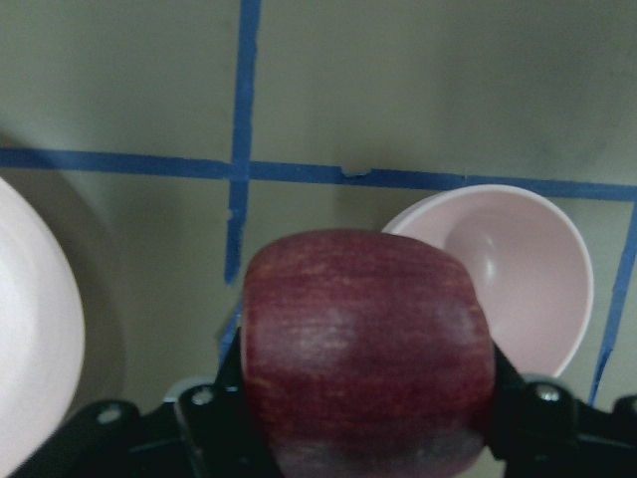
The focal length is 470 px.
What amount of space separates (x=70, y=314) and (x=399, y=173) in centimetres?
18.2

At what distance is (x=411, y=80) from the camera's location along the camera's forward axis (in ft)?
0.812

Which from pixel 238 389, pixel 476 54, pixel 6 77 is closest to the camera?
pixel 238 389

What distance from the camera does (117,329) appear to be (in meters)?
0.249

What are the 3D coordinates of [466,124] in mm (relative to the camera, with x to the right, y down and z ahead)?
(77, -62, 257)

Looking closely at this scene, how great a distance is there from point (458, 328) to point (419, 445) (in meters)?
0.030

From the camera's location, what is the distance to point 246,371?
116 mm

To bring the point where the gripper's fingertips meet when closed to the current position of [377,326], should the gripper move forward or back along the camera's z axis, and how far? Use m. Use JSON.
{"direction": "back", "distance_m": 0.045}

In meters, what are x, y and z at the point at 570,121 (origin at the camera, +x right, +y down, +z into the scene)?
(0.140, -0.066, 0.266)

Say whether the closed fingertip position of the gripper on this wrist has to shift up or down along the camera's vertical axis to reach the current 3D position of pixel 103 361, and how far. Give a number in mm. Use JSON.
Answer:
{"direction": "down", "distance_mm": 29}

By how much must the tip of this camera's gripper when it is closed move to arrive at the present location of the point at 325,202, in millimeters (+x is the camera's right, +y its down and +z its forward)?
(-12, -58, 94)

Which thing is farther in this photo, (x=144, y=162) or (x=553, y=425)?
(x=144, y=162)

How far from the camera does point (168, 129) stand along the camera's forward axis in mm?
234

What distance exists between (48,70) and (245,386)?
192 millimetres

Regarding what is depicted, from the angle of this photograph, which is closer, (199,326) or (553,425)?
(553,425)

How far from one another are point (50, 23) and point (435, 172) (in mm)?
205

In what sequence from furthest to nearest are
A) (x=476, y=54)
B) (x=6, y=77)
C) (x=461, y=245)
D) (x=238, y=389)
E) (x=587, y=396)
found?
(x=587, y=396)
(x=461, y=245)
(x=476, y=54)
(x=6, y=77)
(x=238, y=389)

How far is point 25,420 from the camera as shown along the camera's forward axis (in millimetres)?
235

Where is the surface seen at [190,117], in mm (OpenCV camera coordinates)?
(-68, -60, 234)

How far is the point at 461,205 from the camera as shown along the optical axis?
0.240 metres

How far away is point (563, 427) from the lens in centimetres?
9.5

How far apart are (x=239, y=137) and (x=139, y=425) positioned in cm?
16.4

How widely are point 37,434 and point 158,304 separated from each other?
85 millimetres

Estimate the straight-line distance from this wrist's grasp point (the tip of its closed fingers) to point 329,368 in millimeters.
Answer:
50

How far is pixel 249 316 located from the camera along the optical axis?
0.400ft

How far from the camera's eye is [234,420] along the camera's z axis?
103 mm

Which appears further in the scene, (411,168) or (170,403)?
(411,168)
